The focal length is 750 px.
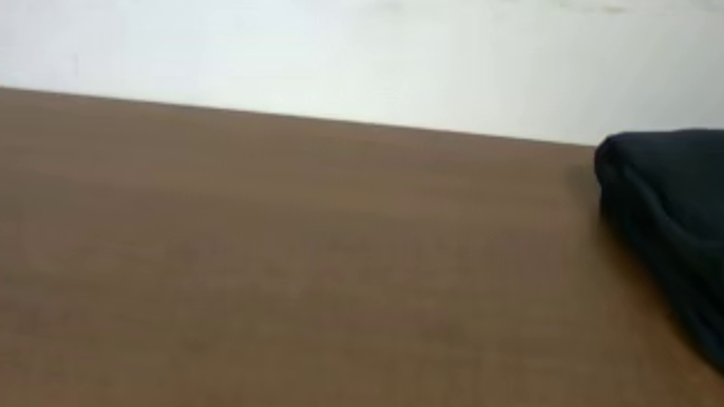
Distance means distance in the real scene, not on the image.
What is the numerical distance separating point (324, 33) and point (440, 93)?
10.5 centimetres

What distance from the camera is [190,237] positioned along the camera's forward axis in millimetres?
476

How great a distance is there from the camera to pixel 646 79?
57.5 cm

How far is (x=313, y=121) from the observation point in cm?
63.8

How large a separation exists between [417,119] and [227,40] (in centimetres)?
16.7

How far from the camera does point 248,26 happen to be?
61.8cm

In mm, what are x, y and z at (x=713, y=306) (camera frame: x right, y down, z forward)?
(182, 53, 371)

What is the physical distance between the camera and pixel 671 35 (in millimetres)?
555

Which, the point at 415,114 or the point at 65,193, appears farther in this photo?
the point at 415,114

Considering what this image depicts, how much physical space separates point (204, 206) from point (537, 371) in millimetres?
250

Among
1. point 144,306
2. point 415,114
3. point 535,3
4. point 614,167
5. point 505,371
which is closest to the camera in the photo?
point 505,371

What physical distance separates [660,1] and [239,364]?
0.405 meters

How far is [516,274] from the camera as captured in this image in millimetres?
444

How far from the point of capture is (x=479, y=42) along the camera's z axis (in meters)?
0.588

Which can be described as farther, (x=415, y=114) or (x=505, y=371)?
(x=415, y=114)

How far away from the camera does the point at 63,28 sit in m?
0.650

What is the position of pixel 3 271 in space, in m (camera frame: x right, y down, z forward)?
(-0.197, 0.038, 0.439)

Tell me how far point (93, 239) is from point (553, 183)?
31.5 cm

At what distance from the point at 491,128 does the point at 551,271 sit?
20.2 cm

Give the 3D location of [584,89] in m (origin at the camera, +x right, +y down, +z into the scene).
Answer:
(0.179, -0.092, 0.589)

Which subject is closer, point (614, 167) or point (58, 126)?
point (614, 167)

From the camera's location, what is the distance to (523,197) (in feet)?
1.732

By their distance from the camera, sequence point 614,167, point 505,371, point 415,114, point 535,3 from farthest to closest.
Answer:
point 415,114 → point 535,3 → point 614,167 → point 505,371
